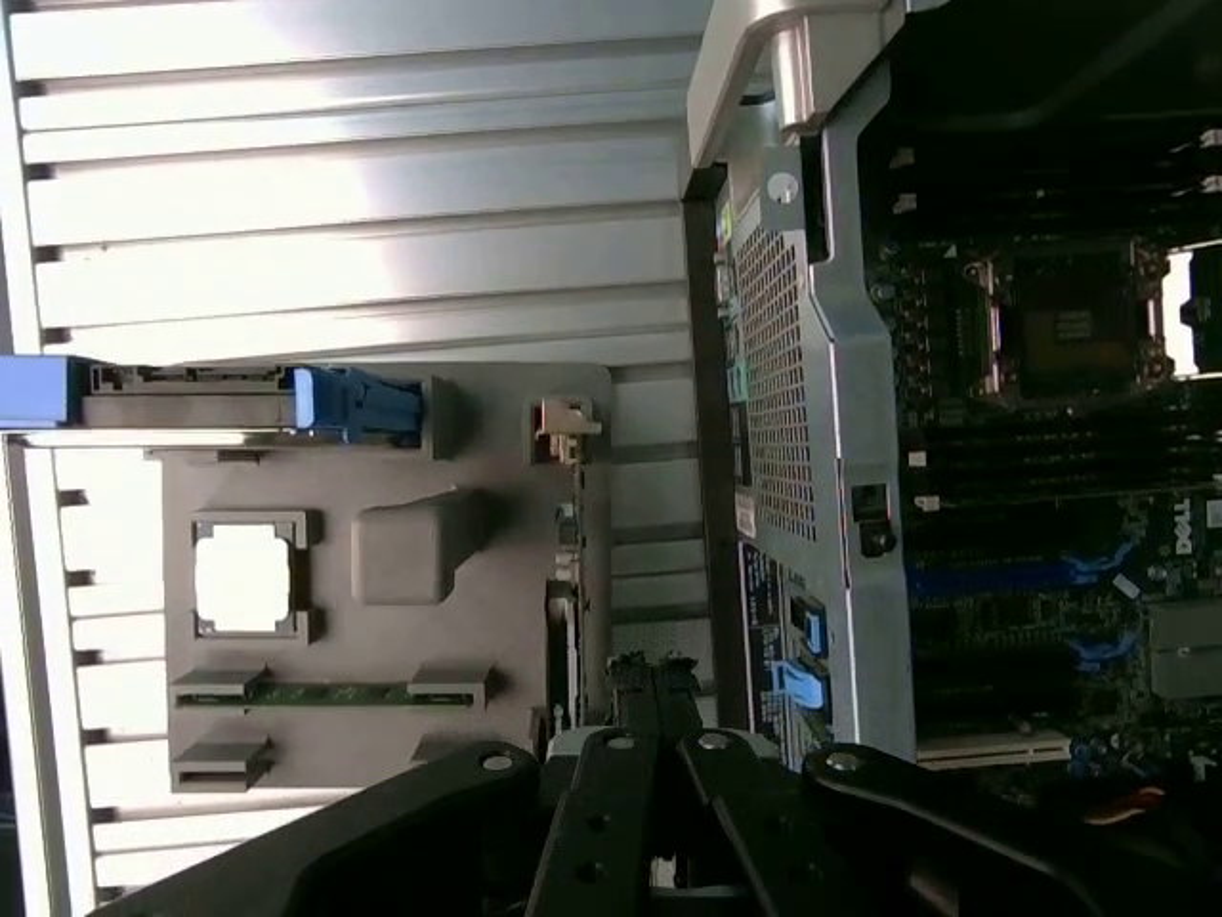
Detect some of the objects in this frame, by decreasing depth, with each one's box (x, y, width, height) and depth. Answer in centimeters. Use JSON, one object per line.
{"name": "computer motherboard", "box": [718, 113, 504, 684], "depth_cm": 35.0}
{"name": "blue and black bracket", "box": [790, 598, 39, 61], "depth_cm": 23.0}
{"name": "blue and black bracket", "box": [0, 355, 424, 92], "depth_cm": 20.9}

